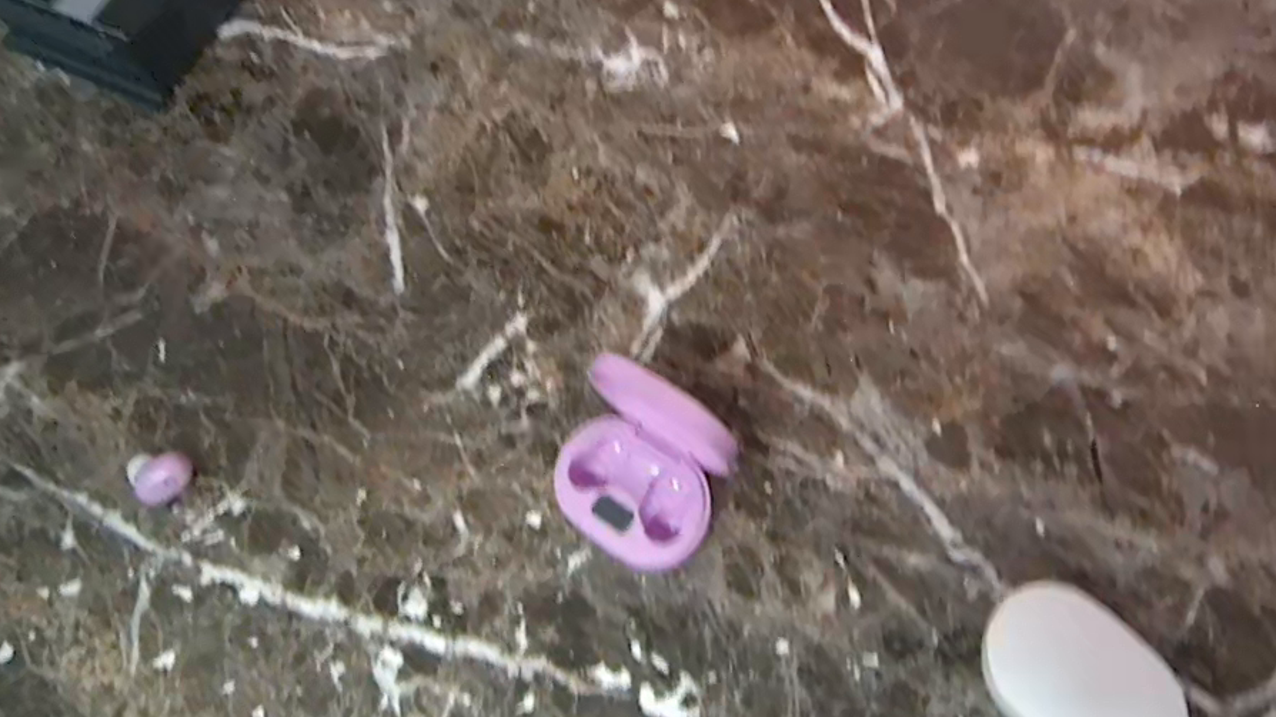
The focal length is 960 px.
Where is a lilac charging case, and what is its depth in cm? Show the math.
Location: (634, 464)
Endpoints: (608, 553), (674, 385)
Size in the image = √((674 − 608)² + (553 − 385)²) = 180 px
Real size ≈ 5.8 cm
Depth = focal length × real size ÷ size in the image = 960 × 5.8 ÷ 180 = 30.9 cm
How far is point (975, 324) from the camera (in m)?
0.36
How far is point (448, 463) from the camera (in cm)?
37.4
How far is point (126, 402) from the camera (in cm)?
41.2
